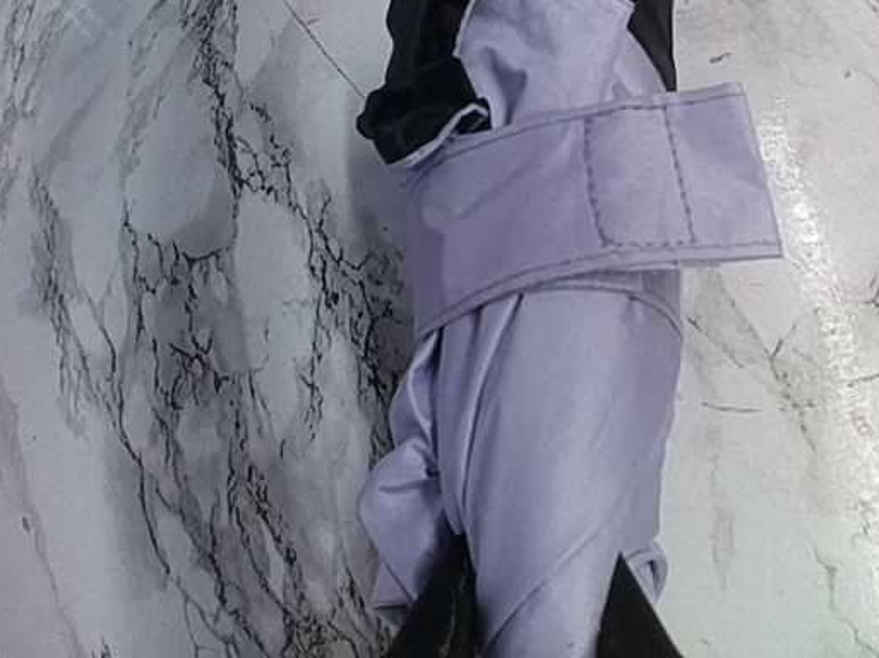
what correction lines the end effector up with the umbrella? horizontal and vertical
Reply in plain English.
Move the gripper 0.005 meters right and 0.061 meters up.
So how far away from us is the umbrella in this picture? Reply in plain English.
It's roughly 0.088 meters from the lens.
